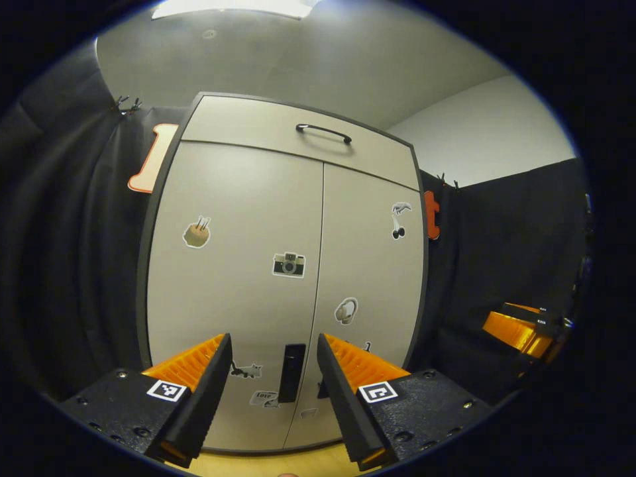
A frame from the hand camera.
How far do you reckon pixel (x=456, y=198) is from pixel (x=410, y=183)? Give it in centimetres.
approx 82.6 cm

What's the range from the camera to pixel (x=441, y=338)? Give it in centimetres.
It's 71.9 cm away.

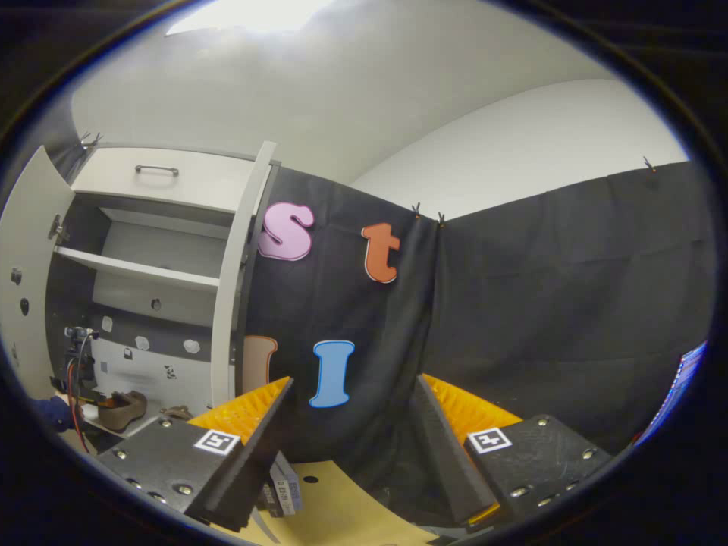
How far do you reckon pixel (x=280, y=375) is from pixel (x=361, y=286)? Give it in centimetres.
approx 44.8 cm

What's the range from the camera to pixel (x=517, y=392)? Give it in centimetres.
It's 56.8 cm away.

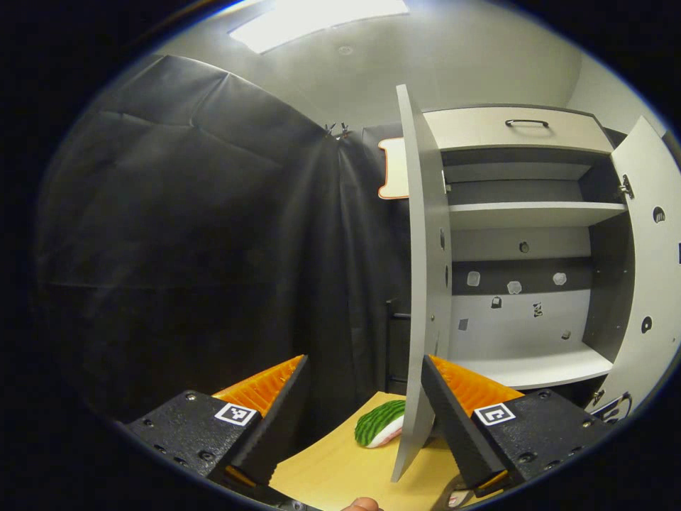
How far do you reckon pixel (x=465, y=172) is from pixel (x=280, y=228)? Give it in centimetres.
approx 57.5 cm

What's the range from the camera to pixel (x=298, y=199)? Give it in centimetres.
It's 72.4 cm away.

